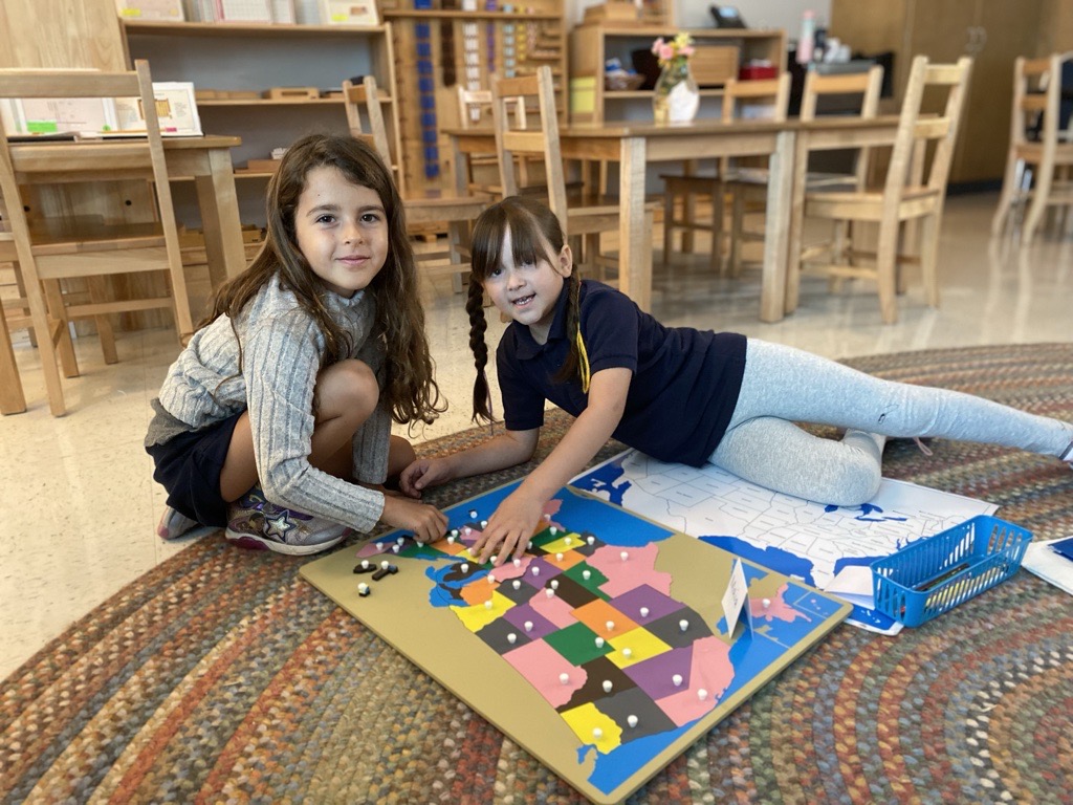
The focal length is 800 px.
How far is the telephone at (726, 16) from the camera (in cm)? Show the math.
Edge pixels: (710, 5), (747, 27)
Real span across the view ≈ 25.9 cm
Span in pixels = √((747 − 710)² + (27 − 5)²) = 43 px
Distance = focal length × real span / span in pixels = 800 × 25.9 / 43 = 481.9 cm
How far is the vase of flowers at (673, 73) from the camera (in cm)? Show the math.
Edge pixels: (677, 33), (678, 124)
Real span across the view ≈ 33.2 cm
Span in pixels = √((678 − 677)² + (124 − 33)²) = 91 px
Distance = focal length × real span / span in pixels = 800 × 33.2 / 91 = 291.9 cm
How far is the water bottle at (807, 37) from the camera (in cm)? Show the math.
Edge pixels: (811, 10), (802, 64)
Real span across the view ≈ 34.5 cm
Span in pixels = √((811 − 802)² + (64 − 10)²) = 55 px
Distance = focal length × real span / span in pixels = 800 × 34.5 / 55 = 501.8 cm
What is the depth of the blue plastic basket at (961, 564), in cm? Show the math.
Edge pixels: (875, 609), (1030, 531)
Real span across the view ≈ 23.8 cm
Span in pixels = √((1030 − 875)² + (609 − 531)²) = 174 px
Distance = focal length × real span / span in pixels = 800 × 23.8 / 174 = 109.4 cm
